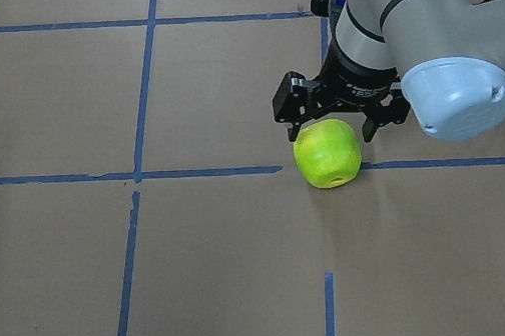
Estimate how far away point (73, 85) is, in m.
0.955
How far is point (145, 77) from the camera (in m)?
0.952
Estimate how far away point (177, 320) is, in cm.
81.0
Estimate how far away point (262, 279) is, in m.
0.828
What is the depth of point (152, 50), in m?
0.980
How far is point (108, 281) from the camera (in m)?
0.838
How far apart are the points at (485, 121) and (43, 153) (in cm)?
60.9
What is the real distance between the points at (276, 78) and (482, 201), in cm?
31.7
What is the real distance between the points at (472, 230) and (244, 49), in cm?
39.4
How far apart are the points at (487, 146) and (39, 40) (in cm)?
63.6
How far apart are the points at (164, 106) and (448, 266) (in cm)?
42.6
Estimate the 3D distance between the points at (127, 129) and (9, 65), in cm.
21.3
